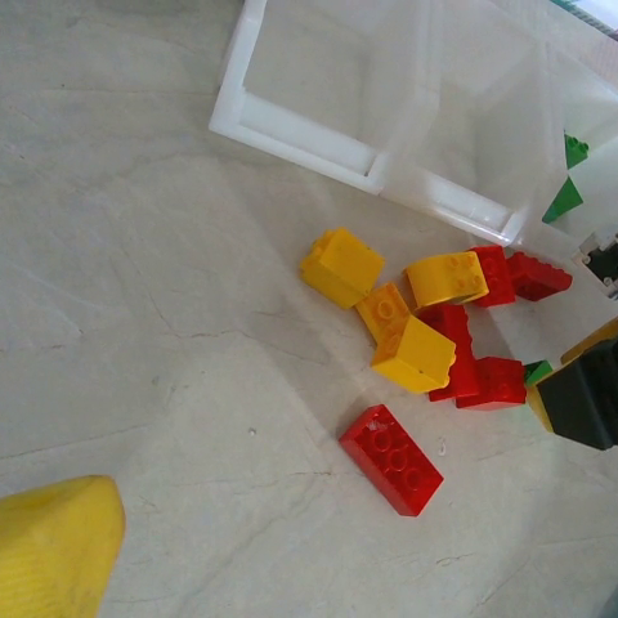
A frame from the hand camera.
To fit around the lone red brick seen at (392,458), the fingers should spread 35 mm.
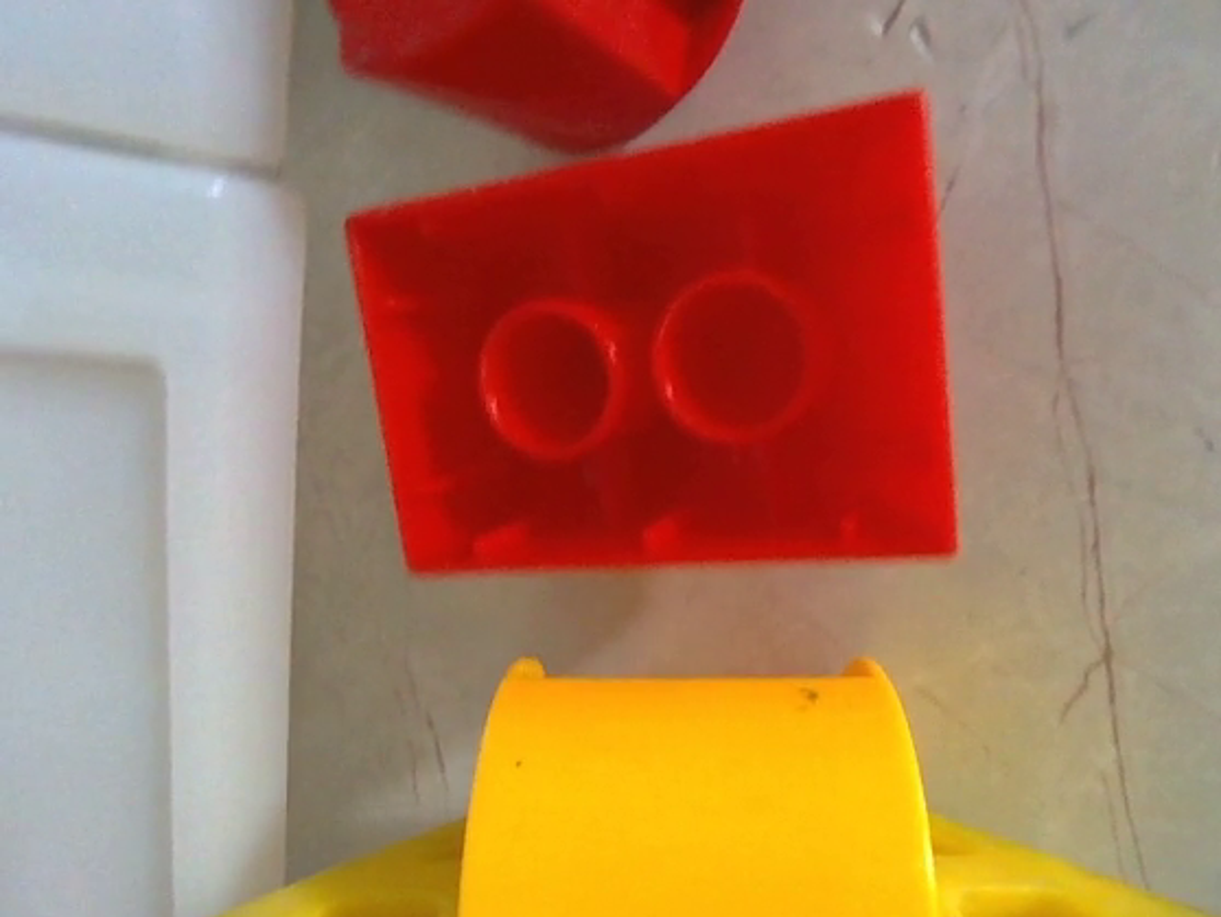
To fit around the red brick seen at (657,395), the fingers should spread 31 mm.
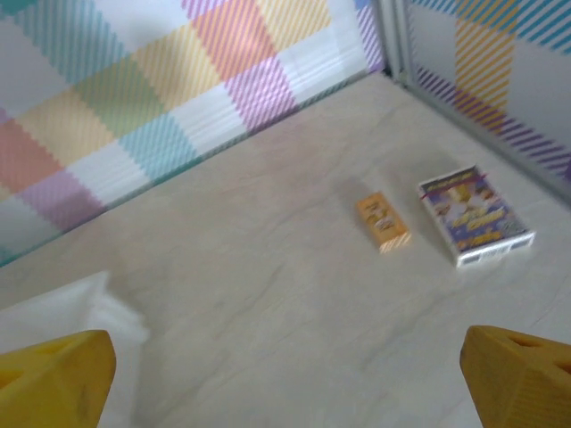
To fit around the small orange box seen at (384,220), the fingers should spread 32 mm.
